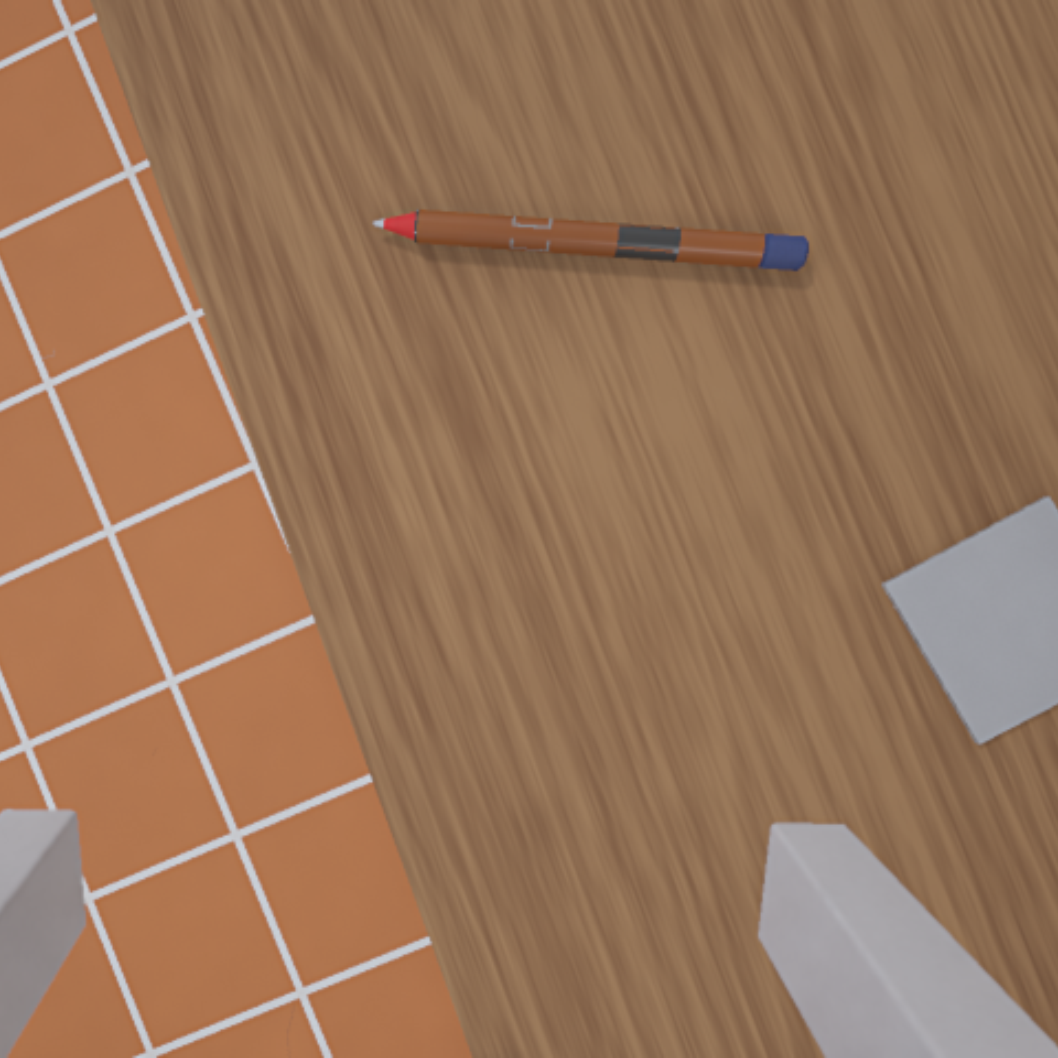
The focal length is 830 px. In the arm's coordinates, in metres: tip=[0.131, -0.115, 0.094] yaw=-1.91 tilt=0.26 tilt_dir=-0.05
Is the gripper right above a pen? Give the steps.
Pen: pixel (602, 239)
Spot straight below the gripper: (457, 702)
Error right in the image ≈ 0.036 m
Error up in the image ≈ 0.125 m
Image right, in the arm's axes = (cos(yaw), sin(yaw)) = (cos(-1.91), sin(-1.91)) = (-0.333, -0.943)
Image up, in the arm's axes = (-sin(yaw), cos(yaw)) = (0.943, -0.333)
Move = error right × image right + error up × image up = 0.036 × (-0.333, -0.943) + 0.125 × (0.943, -0.333) = (0.106, -0.076) m
New position = tip + move = (0.131, -0.115) + (0.106, -0.076) = (0.237, -0.191) m
Distance to move = √(0.106² + (-0.076)²) = 0.130 m
Lined up (within 0.02 m)? 0.130 ≥ 0.02, so no
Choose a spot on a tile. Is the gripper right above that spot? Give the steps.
Tile: pixel (1012, 620)
Spot straight below the gripper: (457, 702)
Error right in the image ≈ 0.143 m
Error up in the image ≈ 0.026 m
Image right, in the arm's axes = (cos(yaw), sin(yaw)) = (cos(-1.91), sin(-1.91)) = (-0.333, -0.943)
Image up, in the arm's axes = (-sin(yaw), cos(yaw)) = (0.943, -0.333)
Move = error right × image right + error up × image up = 0.143 × (-0.333, -0.943) + 0.026 × (0.943, -0.333) = (-0.023, -0.144) m
New position = tip + move = (0.131, -0.115) + (-0.023, -0.144) = (0.108, -0.259) m
Distance to move = √((-0.023)² + (-0.144)²) = 0.146 m
Lined up (within 0.02 m)? 0.146 ≥ 0.02, so no
